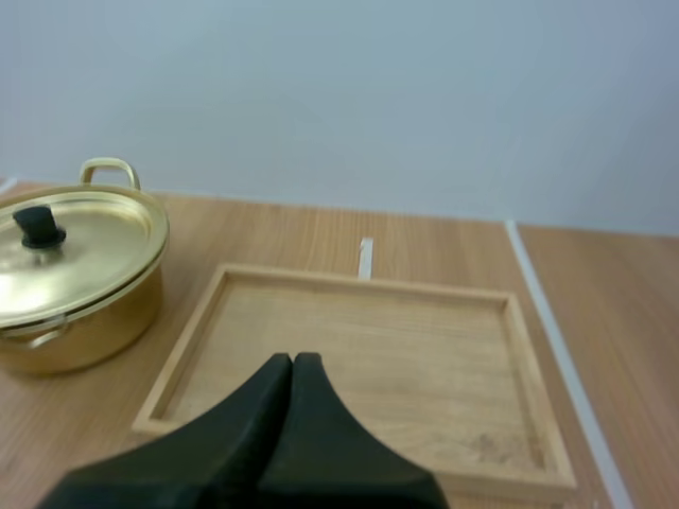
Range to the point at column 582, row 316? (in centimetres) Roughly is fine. around 36 cm
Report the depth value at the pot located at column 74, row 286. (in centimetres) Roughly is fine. around 26 cm
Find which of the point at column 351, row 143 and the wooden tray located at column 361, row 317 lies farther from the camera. the point at column 351, row 143
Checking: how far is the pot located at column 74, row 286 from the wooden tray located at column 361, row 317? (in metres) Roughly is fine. around 0.21 m
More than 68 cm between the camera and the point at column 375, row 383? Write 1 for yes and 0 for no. 0
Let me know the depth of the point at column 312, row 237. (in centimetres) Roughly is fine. around 45 cm
